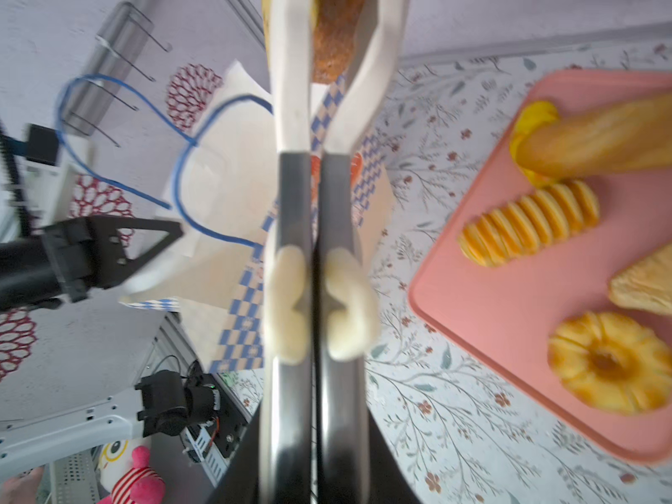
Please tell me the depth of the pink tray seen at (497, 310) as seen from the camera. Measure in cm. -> 35
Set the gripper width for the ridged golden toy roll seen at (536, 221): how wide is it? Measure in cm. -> 6
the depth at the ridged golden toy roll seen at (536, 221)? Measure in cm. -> 32
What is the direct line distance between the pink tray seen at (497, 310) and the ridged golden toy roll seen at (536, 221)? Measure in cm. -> 11
